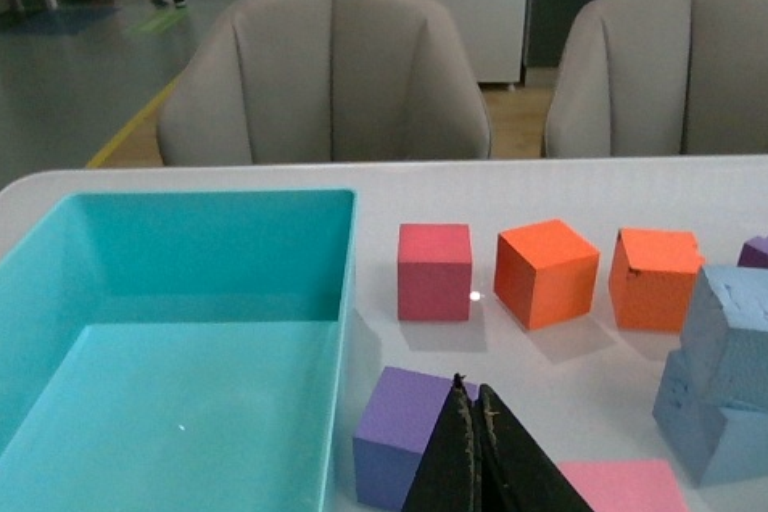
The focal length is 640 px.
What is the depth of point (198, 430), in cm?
43.4
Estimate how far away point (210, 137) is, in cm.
89.4
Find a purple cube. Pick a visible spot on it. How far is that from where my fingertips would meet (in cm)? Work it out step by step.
Where the fingertips would meet: at (452, 383), depth ≈ 10.2 cm
Purple cube: at (408, 433), depth ≈ 34.6 cm
Forward = object depth − fingertip depth = 34.6 − 10.2 = 24.4 cm
Right of the fingertips ≈ -0.2 cm
Down from the fingertips ≈ 7.9 cm
Distance = √(forward² + right² + down²) = √(24.4² + (-0.2)² + 7.9²) = 25.6 cm
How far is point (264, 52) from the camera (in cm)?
92.8
